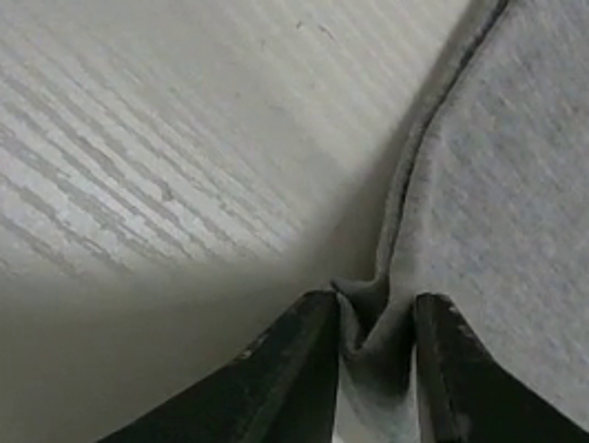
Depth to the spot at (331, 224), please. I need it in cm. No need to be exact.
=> 15 cm.
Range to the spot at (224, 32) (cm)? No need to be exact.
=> 14 cm.
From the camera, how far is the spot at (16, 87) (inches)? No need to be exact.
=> 5 in.
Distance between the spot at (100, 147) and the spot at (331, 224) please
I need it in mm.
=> 44 mm.
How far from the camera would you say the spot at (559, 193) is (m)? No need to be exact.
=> 0.18 m.
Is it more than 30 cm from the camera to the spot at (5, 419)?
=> Nope.
